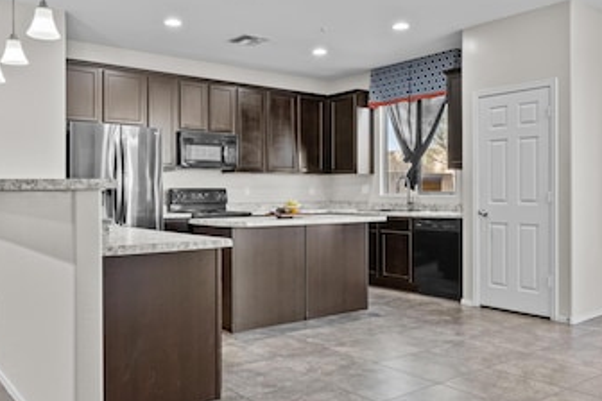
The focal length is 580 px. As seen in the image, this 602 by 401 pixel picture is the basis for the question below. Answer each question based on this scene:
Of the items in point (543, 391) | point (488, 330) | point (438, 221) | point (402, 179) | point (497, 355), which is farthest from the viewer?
point (402, 179)

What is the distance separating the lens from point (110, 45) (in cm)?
610

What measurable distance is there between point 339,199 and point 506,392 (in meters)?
5.14

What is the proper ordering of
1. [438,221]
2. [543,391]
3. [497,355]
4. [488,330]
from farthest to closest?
[438,221] → [488,330] → [497,355] → [543,391]

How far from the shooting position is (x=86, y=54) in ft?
19.7

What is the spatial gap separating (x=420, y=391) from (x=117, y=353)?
1634 mm

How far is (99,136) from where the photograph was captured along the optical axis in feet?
17.8

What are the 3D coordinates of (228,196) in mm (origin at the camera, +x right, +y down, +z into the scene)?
(-921, -45, 7256)

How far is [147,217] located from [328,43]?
259 cm

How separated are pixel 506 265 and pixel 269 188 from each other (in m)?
3.38

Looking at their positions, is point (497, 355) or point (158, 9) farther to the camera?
point (158, 9)

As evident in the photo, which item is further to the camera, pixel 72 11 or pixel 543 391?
pixel 72 11

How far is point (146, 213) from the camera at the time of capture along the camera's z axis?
18.5ft

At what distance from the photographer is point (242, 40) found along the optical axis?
19.5 ft

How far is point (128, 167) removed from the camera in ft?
18.3

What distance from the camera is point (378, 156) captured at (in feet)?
24.7

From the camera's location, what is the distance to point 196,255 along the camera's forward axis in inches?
102

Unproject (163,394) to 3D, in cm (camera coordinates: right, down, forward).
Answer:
(-60, 86, 248)

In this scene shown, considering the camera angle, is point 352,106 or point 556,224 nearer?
point 556,224

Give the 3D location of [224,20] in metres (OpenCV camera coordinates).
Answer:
(-0.69, -1.62, 5.29)

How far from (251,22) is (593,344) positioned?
12.8 ft

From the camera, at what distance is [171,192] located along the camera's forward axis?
6.63 meters

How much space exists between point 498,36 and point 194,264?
4.00 m
